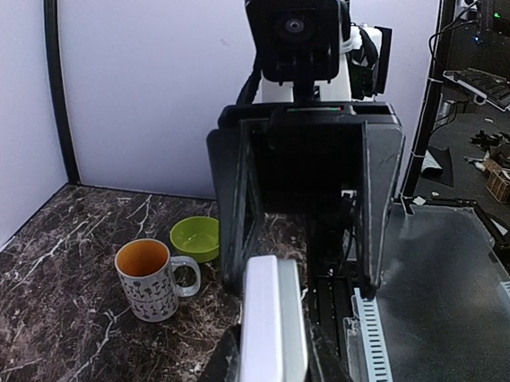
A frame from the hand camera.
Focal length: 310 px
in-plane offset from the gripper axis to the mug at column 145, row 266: 20 cm left / 24 cm down
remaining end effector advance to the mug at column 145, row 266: 30 cm
